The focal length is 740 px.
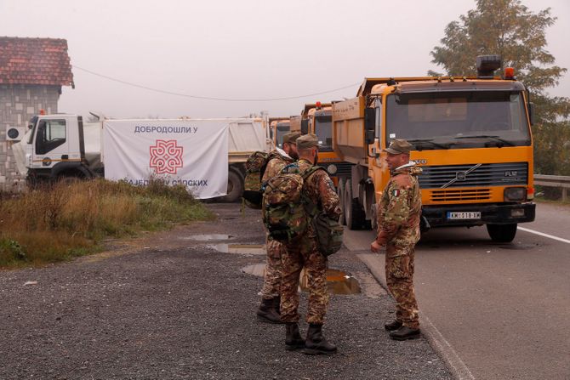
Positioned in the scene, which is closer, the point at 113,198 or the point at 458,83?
the point at 458,83

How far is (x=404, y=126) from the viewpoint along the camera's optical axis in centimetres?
1142

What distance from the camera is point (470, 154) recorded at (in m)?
11.2

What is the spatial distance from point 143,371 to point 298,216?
5.08ft

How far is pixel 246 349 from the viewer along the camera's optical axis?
5750mm

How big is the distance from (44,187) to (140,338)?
8943 millimetres

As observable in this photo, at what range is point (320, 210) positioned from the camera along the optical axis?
220 inches

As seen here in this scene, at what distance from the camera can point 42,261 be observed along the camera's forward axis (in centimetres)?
995

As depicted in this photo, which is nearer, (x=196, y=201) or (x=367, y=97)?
(x=367, y=97)

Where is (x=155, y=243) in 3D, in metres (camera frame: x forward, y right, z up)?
(12.41, -2.17, -0.90)

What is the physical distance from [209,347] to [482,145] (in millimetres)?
6769

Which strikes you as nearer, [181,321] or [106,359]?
[106,359]

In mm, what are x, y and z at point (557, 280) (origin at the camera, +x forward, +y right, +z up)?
(8680, 3187, -1054)

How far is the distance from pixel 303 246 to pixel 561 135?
29757 millimetres

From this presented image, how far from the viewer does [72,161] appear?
2159 cm

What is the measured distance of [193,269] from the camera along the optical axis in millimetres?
9453

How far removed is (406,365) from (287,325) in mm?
997

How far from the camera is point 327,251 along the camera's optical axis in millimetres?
5512

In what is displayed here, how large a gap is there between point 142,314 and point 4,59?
1214 inches

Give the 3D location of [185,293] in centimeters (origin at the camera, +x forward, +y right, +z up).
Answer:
(789, -105, -110)

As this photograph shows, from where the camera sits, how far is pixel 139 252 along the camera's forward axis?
11.2 meters

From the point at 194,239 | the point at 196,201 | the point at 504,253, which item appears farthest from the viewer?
the point at 196,201

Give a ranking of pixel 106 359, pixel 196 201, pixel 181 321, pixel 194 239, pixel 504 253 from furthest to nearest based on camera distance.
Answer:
pixel 196 201, pixel 194 239, pixel 504 253, pixel 181 321, pixel 106 359
